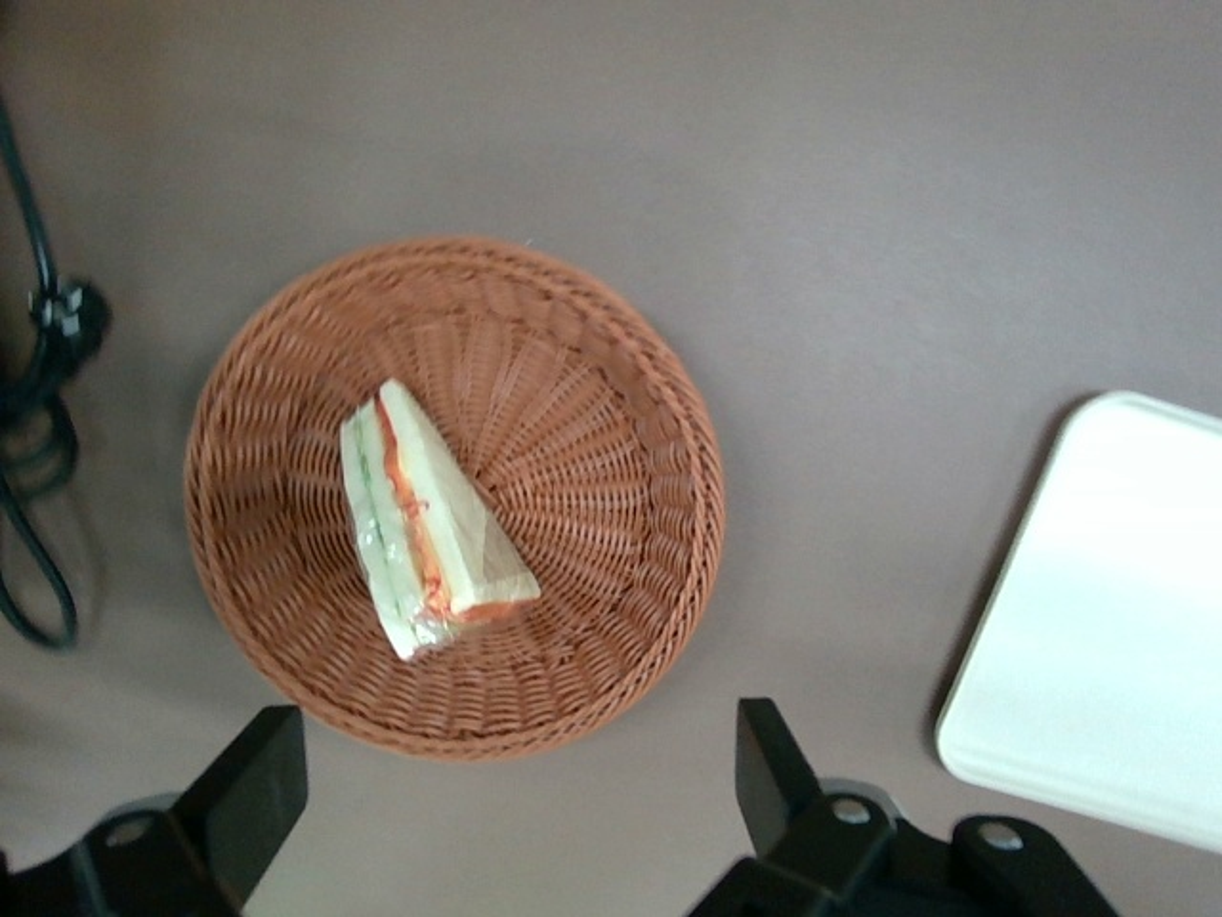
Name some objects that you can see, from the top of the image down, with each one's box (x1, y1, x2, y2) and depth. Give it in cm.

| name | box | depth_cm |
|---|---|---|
| brown wicker basket | [185, 239, 724, 758] | 43.2 |
| wrapped sandwich | [340, 380, 540, 659] | 34.6 |
| white tray | [938, 392, 1222, 852] | 47.6 |

